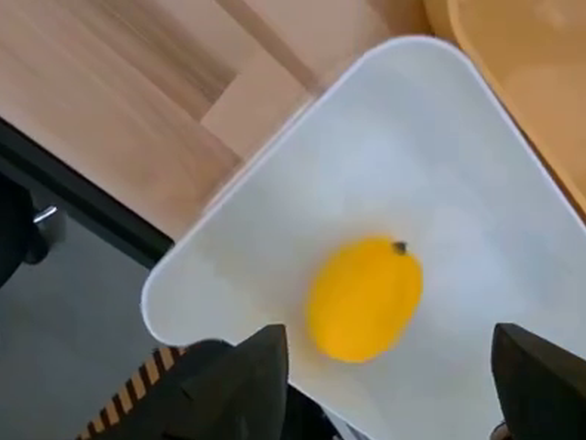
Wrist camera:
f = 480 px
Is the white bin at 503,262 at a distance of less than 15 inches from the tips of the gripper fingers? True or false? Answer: true
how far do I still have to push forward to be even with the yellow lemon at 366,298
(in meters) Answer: ~0.109 meters
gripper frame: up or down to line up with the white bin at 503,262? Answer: down
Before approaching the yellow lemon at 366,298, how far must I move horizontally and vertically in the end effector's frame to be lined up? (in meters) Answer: 0.002 meters left, 0.038 meters down
